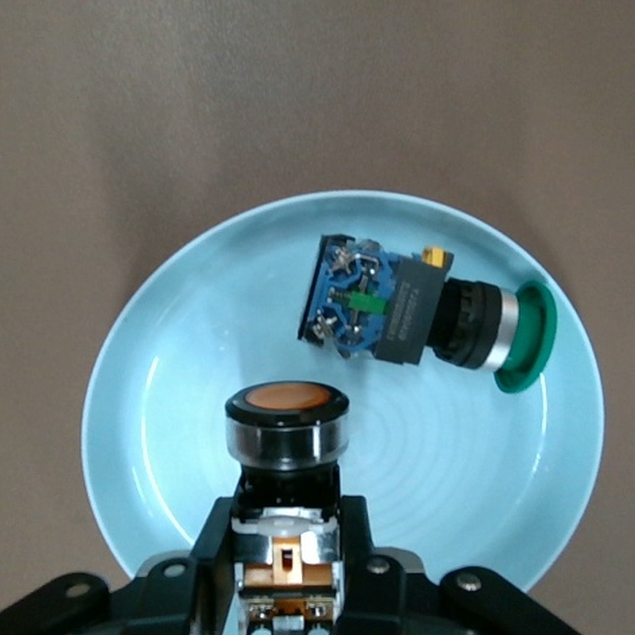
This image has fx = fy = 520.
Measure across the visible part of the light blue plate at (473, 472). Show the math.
Physical size ≈ 17.6 cm
Opposite edges: (92, 376), (602, 396)
Size in the image = √((602 - 92)² + (396 - 376)²) = 510 px
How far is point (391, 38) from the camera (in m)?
0.169
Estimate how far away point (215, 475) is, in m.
0.202
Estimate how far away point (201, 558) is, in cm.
12.5
